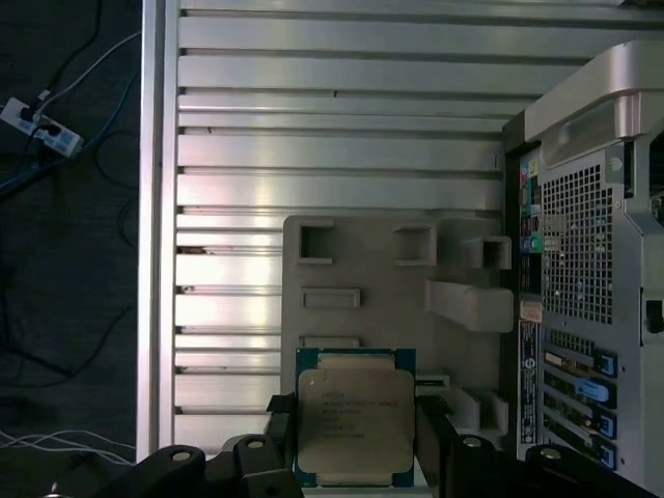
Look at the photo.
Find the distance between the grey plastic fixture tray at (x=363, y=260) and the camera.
About 40.3 centimetres
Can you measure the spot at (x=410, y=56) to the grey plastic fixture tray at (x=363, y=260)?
About 21.3 centimetres
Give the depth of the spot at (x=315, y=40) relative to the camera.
About 41.1 centimetres
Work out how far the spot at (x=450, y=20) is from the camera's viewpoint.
About 41.5 centimetres
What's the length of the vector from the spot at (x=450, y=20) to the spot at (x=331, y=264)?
About 27.7 centimetres
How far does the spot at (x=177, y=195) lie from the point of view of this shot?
About 40.5 centimetres
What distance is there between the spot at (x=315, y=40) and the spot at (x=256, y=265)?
About 23.3 centimetres
